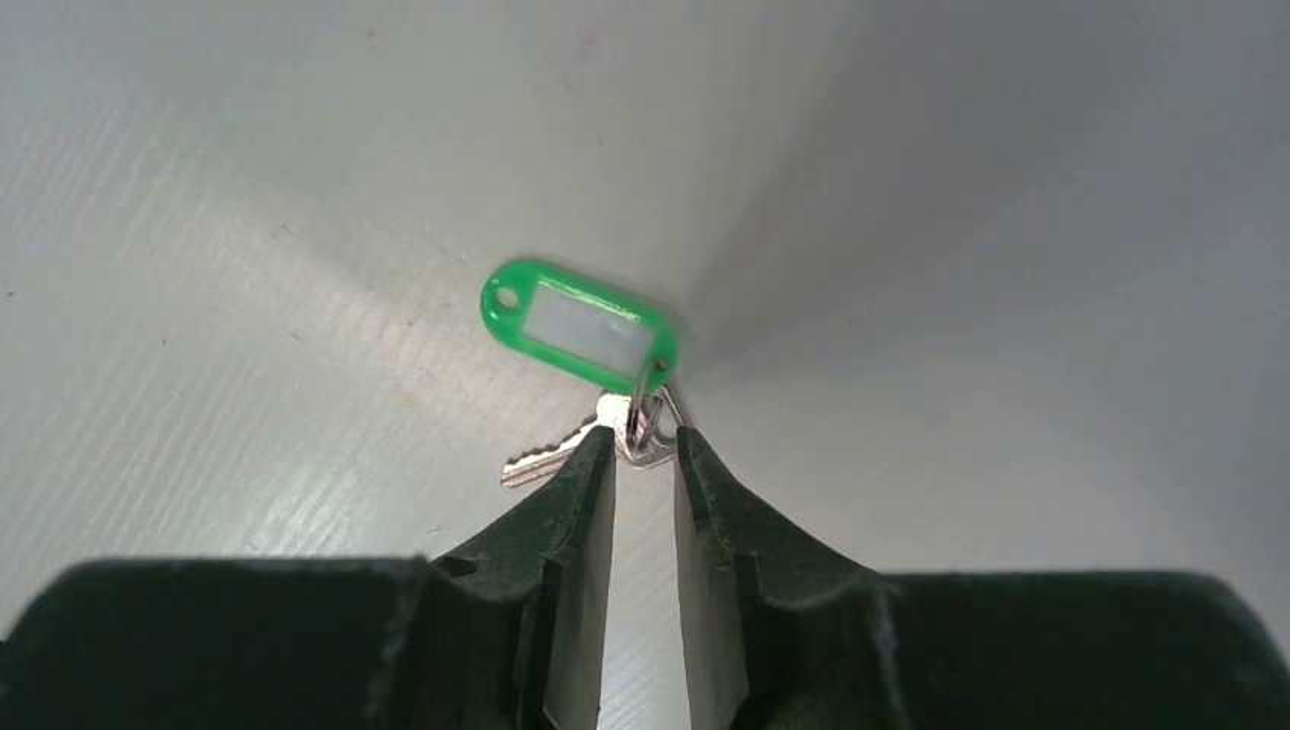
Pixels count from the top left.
Length of the green-tagged key? No need to be exact. Tell me briefly.
That's around 5 cm.
How wide is the green-tagged key from the gripper's point of view? No need to be exact. Tell me briefly.
Around 2 cm across.
